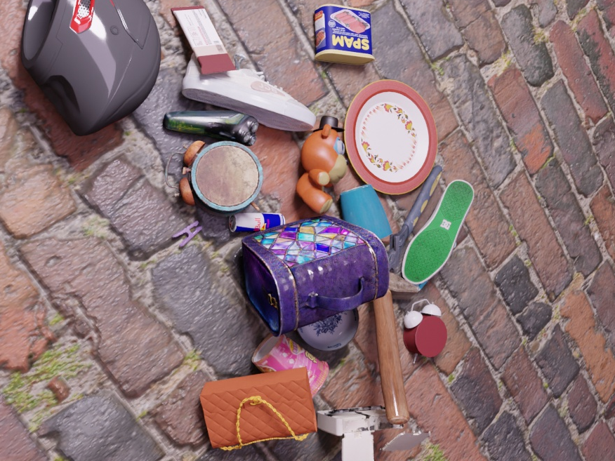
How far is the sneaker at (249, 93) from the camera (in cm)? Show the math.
Edge pixels: (186, 72), (316, 117)
Physical size across the line of sight ≈ 23.5 cm
Size in pixels = √((316 - 186)² + (117 - 72)²) = 138 px
Focal length ≈ 640 px
Distance from the camera = focal length × physical size / size in pixels = 640 × 23.5 / 138 = 109.0 cm
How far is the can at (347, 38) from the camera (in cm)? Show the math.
Edge pixels: (314, 34), (371, 34)
Physical size across the line of sight ≈ 10.8 cm
Size in pixels = 371 - 314 = 57 px
Distance from the camera = focal length × physical size / size in pixels = 640 × 10.8 / 57 = 121.3 cm
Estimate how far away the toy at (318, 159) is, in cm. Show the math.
Edge pixels: (330, 116), (315, 213)
Physical size across the line of sight ≈ 17.6 cm
Size in pixels = √((330 - 315)² + (213 - 116)²) = 98 px
Distance from the camera = focal length × physical size / size in pixels = 640 × 17.6 / 98 = 114.9 cm
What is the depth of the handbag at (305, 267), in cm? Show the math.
Edge pixels: (246, 291), (384, 245)
Physical size across the line of sight ≈ 24.0 cm
Size in pixels = √((384 - 246)² + (291 - 245)²) = 145 px
Distance from the camera = focal length × physical size / size in pixels = 640 × 24.0 / 145 = 105.9 cm
